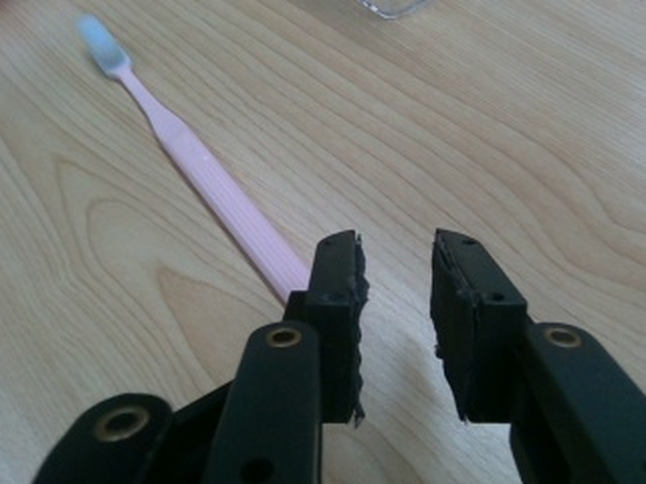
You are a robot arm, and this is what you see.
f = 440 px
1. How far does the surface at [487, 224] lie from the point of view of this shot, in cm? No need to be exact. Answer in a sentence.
The estimated depth of the surface at [487, 224] from the camera is 15 cm.
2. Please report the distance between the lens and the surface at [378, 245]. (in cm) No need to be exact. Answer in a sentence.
In this image, the depth of the surface at [378, 245] is roughly 15 cm.
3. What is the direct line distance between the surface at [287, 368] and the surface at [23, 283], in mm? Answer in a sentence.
The straight-line distance between the surface at [287, 368] and the surface at [23, 283] is 132 mm.
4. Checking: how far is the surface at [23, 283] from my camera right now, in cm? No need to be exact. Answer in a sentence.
In camera coordinates, the surface at [23, 283] has a depth of 16 cm.
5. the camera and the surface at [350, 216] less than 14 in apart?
Yes
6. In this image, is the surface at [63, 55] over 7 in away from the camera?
Yes
